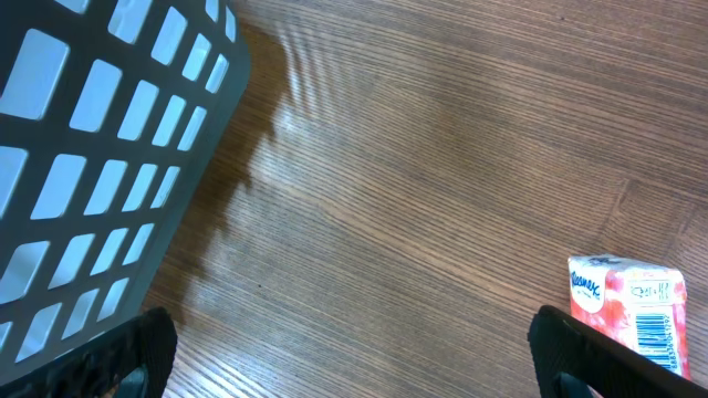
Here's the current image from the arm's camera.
To get my fingers lined up with the small red-and-pink packet, which way and how far do I move sideways? Report lengths in cm. No need to be exact. Count left as positive.
-13
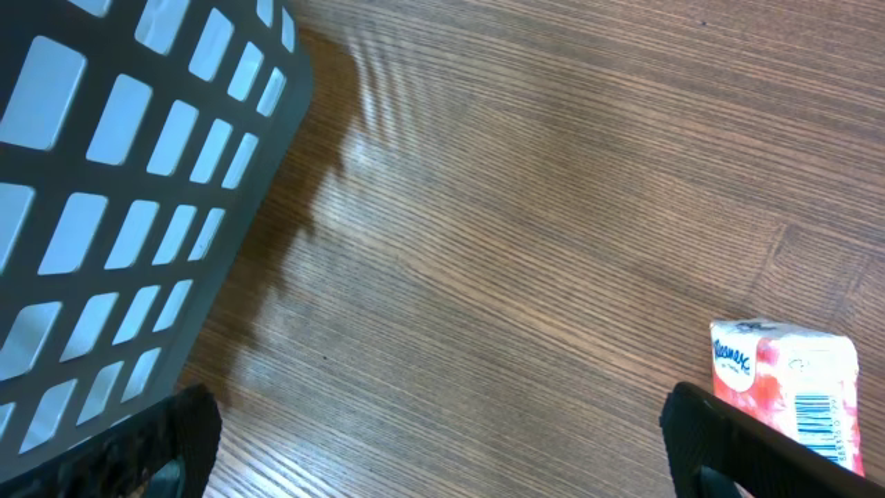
To get my fingers lined up with the crinkled red snack packet, which way and how far do I move sideways? Report lengths in cm. No need to be exact. Use signs: + is left.
-13
